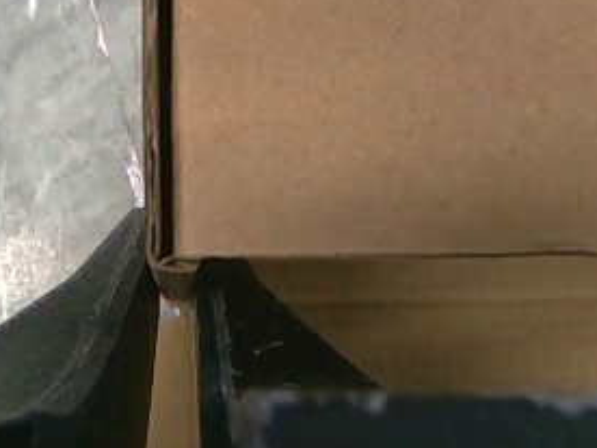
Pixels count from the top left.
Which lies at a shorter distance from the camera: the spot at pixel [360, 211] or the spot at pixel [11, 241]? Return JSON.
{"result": "spot at pixel [360, 211]"}

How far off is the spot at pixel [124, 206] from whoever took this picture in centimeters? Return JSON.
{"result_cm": 17.9}

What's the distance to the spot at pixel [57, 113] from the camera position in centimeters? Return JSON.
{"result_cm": 17.9}

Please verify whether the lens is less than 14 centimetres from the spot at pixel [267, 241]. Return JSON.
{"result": true}

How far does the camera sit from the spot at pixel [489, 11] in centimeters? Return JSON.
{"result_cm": 8.8}

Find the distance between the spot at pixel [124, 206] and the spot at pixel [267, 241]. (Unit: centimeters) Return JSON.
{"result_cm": 10.2}

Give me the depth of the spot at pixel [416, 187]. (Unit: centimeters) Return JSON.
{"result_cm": 8.5}

